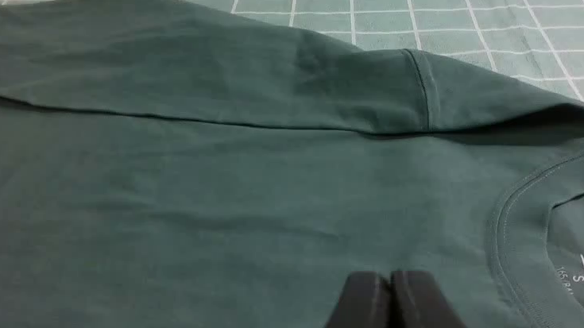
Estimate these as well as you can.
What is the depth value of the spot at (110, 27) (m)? Roughly 0.554 meters
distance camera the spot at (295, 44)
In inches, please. Roughly 19.3 inches
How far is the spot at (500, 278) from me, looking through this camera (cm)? Roughly 31.9 centimeters
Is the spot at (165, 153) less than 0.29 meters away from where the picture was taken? No
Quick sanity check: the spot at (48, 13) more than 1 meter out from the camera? No
